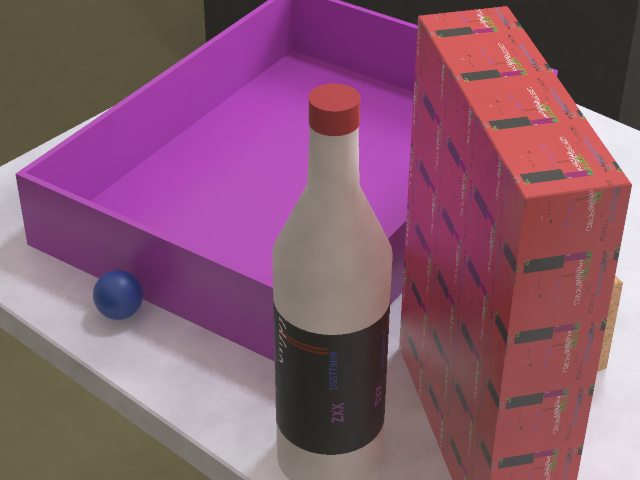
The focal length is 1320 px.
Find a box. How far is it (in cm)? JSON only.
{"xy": [505, 251], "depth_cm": 74.5}
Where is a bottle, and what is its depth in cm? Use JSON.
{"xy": [331, 308], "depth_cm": 81.5}
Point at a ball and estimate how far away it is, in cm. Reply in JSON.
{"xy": [117, 294], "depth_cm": 103.7}
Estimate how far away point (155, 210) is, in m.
1.172
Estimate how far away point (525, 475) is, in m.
0.845
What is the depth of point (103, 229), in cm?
106.2
